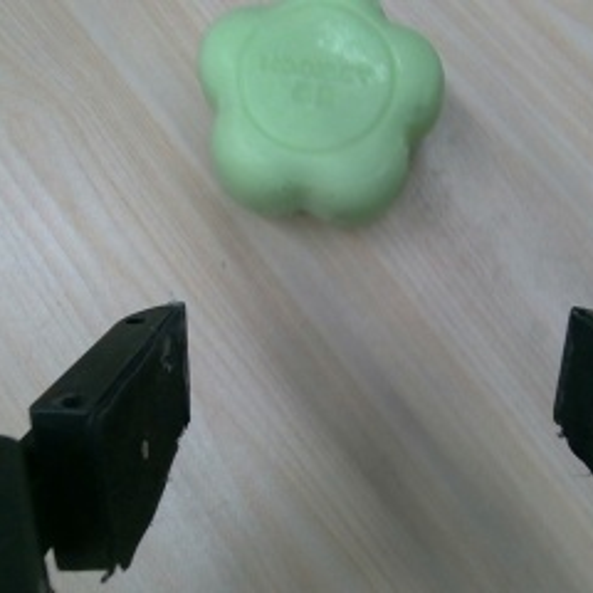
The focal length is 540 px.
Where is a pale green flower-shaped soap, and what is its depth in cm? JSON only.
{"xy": [322, 80], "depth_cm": 12.9}
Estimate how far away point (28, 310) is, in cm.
16.1
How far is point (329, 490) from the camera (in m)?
0.155
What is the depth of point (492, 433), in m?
0.156
